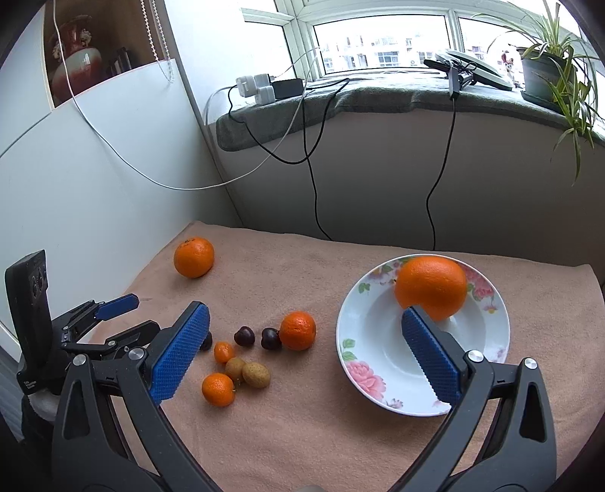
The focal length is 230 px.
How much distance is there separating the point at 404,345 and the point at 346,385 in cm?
7.0

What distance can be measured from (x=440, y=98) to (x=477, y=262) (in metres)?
0.246

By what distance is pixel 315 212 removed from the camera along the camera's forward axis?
50.3 centimetres

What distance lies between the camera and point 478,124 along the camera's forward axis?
0.253 meters

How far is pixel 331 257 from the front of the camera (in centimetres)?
32.4

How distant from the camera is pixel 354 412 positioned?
16.7 cm

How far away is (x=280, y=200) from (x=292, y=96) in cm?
23.7

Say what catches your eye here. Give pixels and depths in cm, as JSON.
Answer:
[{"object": "kumquat", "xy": [224, 352], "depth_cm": 22.9}, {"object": "plate", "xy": [362, 363], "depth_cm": 18.5}, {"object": "dark cherry", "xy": [270, 337], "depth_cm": 23.4}, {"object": "orange", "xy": [430, 286], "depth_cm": 18.3}, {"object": "bigger mandarin", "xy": [297, 330], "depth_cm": 21.5}]

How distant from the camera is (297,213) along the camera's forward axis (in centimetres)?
53.6

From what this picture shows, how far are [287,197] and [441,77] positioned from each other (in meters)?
0.608

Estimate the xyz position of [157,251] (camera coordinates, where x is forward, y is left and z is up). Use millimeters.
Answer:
(432, 316, -28)

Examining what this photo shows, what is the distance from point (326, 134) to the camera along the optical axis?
0.381m

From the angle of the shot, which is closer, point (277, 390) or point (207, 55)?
point (277, 390)

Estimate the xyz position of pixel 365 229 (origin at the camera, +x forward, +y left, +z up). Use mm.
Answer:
(482, -130, 20)

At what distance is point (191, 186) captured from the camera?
1.628 feet

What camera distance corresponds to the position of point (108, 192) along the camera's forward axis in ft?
1.019

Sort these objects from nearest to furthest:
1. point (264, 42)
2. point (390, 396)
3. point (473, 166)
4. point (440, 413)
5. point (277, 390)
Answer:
point (440, 413) < point (390, 396) < point (277, 390) < point (473, 166) < point (264, 42)

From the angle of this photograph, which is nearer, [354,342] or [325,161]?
[354,342]
